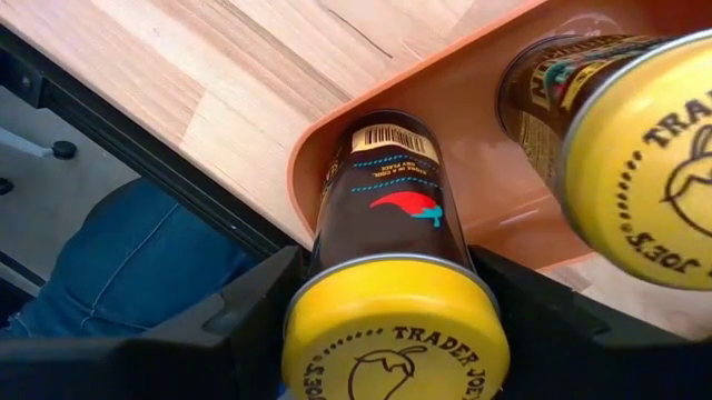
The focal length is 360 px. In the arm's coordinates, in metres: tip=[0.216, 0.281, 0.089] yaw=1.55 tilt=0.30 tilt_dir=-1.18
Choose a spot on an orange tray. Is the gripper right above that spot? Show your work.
Orange tray: at (468, 185)
Spot straight below the gripper: (387, 260)
Error right in the picture: about 0.025 m
Error up in the picture: about -0.013 m (as if seen from straight overhead; perspective puts the point's pixel above the landing spot)
Picture right, in the arm's axes = (cos(yaw), sin(yaw)) = (cos(1.55), sin(1.55)) = (0.021, 1.000)
Picture up, in the arm's axes = (-sin(yaw), cos(yaw)) = (-1.000, 0.021)
Move = error right * picture right + error up * picture up = 0.025 * (0.021, 1.000) + (-0.013) * (-1.000, 0.021) = (0.014, 0.025) m
Target = tip + move = (0.216, 0.281) + (0.014, 0.025) = (0.230, 0.306) m
Length of the move = sqrt(0.014^2 + 0.025^2) = 0.029 m
Lined up (within 0.02 m)? 0.029 >= 0.02, so no
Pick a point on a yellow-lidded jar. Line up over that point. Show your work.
Yellow-lidded jar: at (393, 298)
Spot straight below the gripper: (387, 260)
Error right in the picture: about 0.008 m
Error up in the picture: about 0.019 m (as if seen from straight overhead; perspective puts the point's pixel below the landing spot)
Picture right, in the arm's axes = (cos(yaw), sin(yaw)) = (cos(1.55), sin(1.55)) = (0.021, 1.000)
Picture up, in the arm's axes = (-sin(yaw), cos(yaw)) = (-1.000, 0.021)
Move = error right * picture right + error up * picture up = 0.008 * (0.021, 1.000) + 0.019 * (-1.000, 0.021) = (-0.019, 0.008) m
Target = tip + move = (0.216, 0.281) + (-0.019, 0.008) = (0.197, 0.289) m
Length of the move = sqrt((-0.019)^2 + 0.008^2) = 0.021 m
Already lined up (within 0.02 m)? 0.021 >= 0.02, so no
